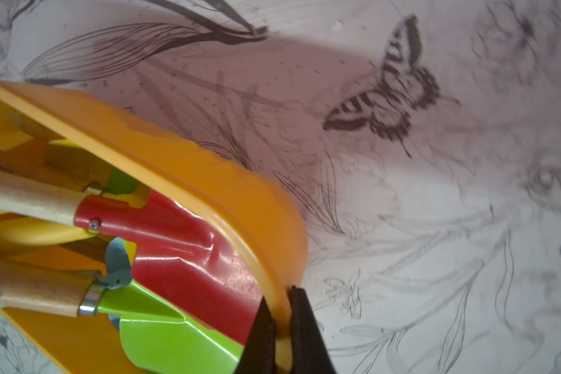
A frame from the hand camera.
Input: how far the shovel at (168, 344) from gripper fingers
Output: Approx. 9.9 cm
